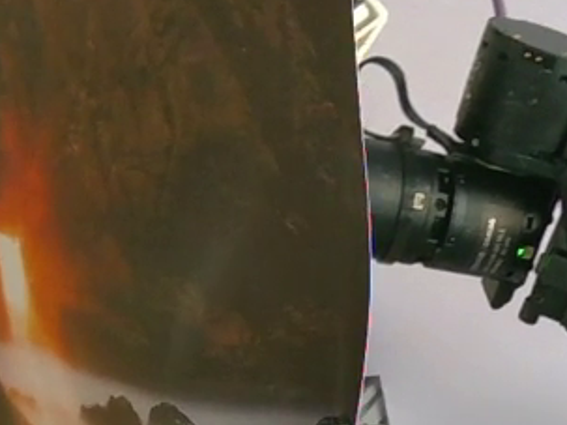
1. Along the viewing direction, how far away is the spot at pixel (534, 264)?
About 37.9 centimetres from the camera.
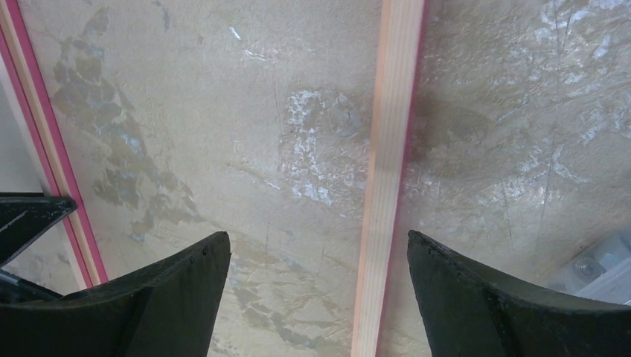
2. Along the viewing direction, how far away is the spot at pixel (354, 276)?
About 23.1 centimetres from the camera.
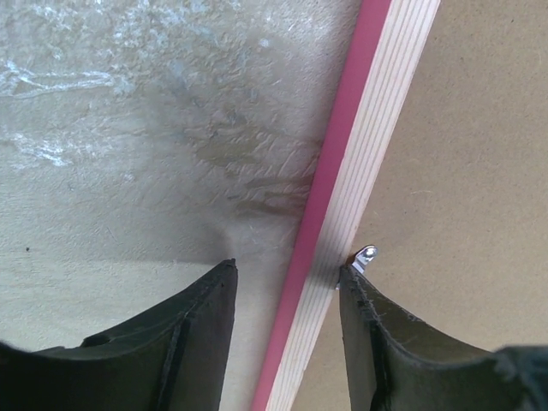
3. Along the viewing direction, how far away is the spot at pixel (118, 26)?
About 10.4 centimetres from the camera.
